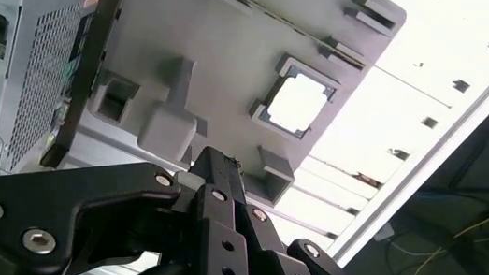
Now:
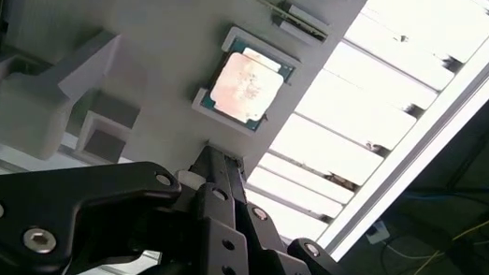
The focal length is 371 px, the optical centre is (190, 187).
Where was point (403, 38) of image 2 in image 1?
[421, 64]
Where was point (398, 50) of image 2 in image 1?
[418, 74]
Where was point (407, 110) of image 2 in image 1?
[423, 122]
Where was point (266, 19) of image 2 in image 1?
[315, 51]
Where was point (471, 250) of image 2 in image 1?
[472, 247]
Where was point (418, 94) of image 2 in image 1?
[433, 108]
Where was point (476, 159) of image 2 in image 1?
[476, 160]
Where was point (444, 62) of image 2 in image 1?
[454, 83]
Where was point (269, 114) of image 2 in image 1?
[313, 125]
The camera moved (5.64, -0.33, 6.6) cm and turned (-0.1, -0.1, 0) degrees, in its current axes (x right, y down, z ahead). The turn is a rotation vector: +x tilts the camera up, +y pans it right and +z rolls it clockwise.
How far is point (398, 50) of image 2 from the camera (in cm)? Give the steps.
Same point in image 1: (418, 74)
Lens distortion: small
Corrected for the turn = (418, 74) rotated by (0.1, 0.1, 0) degrees = (419, 73)
Parallax in y = 73 − 50 = 23 px
Pixels from centre = 73 − 187 = -114 px
Depth = (focal length × move down − pixels from centre × move ahead) ÷ parallax = (371 × (-0.33) − (-114) × 6.6) ÷ 23 = (-122.43 − (-752.4)) ÷ 23 = 629.97 ÷ 23 = 27.4 cm
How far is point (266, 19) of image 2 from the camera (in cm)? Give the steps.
Same point in image 1: (315, 51)
Lens distortion: small
Corrected for the turn = (315, 51) rotated by (0.1, 0.1, 0) degrees = (316, 50)
Parallax in x = 316 − 266 = 50 px
Pixels from centre = 316 − 190 = 126 px
Depth = (focal length × move right − pixels from centre × move ahead) ÷ parallax = (371 × 5.64 − 126 × 6.6) ÷ 50 = (2092.44 − 831.6) ÷ 50 = 1260.84 ÷ 50 = 25.2 cm
